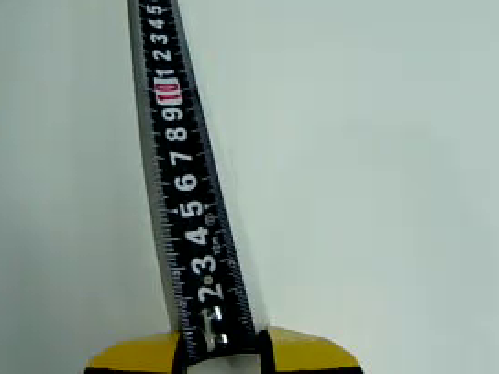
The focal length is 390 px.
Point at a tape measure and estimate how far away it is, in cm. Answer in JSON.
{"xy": [189, 217], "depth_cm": 13.5}
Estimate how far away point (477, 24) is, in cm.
18.3
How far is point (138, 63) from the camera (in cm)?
16.8
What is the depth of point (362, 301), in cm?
12.8
